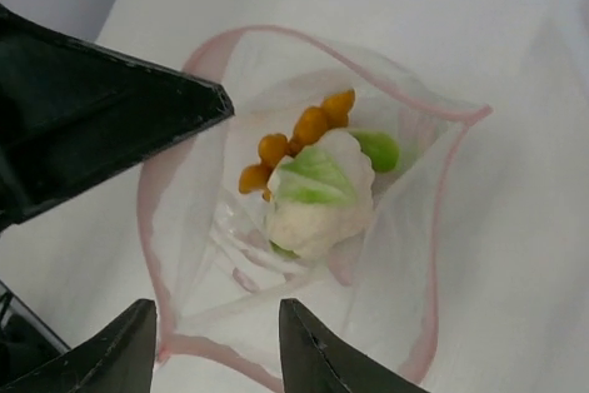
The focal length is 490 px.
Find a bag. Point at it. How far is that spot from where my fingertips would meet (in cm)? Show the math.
Where the fingertips would meet: at (216, 307), depth ≈ 14.9 cm
Bag: at (219, 277), depth ≈ 52.4 cm
Ahead = object depth − fingertip depth = 52.4 − 14.9 = 37.5 cm
Right of the fingertips ≈ -0.6 cm
Down from the fingertips ≈ 1.9 cm
Distance = √(ahead² + right² + down²) = √(37.5² + (-0.6)² + 1.9²) = 37.6 cm
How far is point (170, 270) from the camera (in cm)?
55.4
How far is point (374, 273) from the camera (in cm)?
42.8
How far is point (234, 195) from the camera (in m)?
0.528
